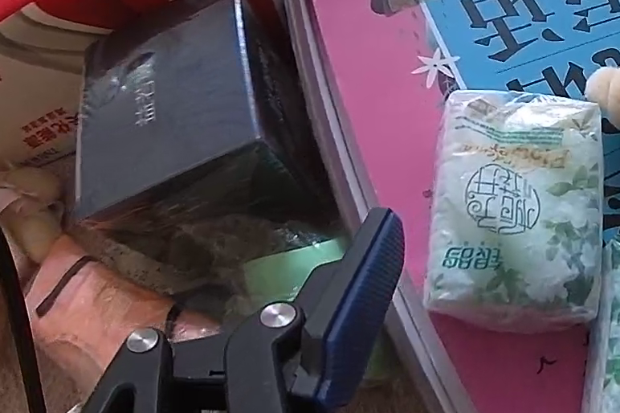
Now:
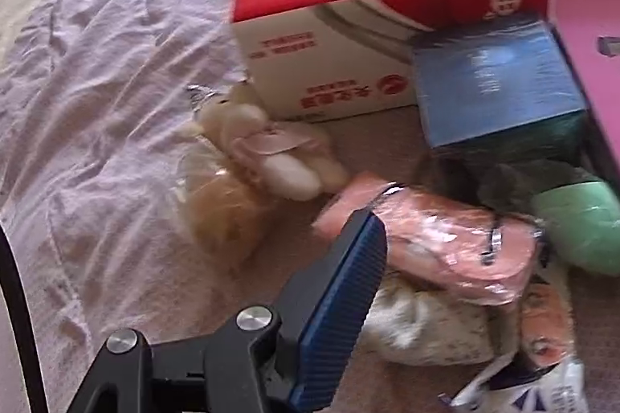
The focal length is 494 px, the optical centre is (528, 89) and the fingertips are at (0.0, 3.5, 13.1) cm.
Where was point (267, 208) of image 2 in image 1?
out of view
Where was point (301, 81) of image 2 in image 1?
[14, 119]
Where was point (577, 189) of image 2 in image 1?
[281, 261]
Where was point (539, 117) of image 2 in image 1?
[202, 159]
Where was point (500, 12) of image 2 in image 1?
out of view
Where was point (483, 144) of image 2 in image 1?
[145, 203]
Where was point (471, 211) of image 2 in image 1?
[149, 302]
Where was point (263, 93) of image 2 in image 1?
out of view
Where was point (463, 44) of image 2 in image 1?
[135, 47]
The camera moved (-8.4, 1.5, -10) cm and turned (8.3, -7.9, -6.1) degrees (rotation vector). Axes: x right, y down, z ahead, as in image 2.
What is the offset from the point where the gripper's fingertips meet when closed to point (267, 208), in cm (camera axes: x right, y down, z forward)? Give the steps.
Same point in image 1: out of view, so can't triangulate
Depth by eye ≈ 21.1 cm
Right of the camera ≈ -12.6 cm
Down from the camera ≈ 5.8 cm
Offset = (right, down, depth) - fingertips = (-12.6, 5.8, 21.1) - (0.0, 3.5, 13.1) = (-12.6, 2.3, 8.0) cm
Is that point where the fingertips would close? no
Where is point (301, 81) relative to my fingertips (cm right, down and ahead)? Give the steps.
Same point in image 1: (14, 119)
Lens distortion: too large to triangulate
Depth by eye ≈ 25.2 cm
Right of the camera ≈ -12.5 cm
Down from the camera ≈ -0.4 cm
Offset = (right, down, depth) - fingertips = (-12.5, -0.4, 25.2) - (0.0, 3.5, 13.1) = (-12.5, -3.9, 12.1) cm
Is that point where the fingertips would close? no
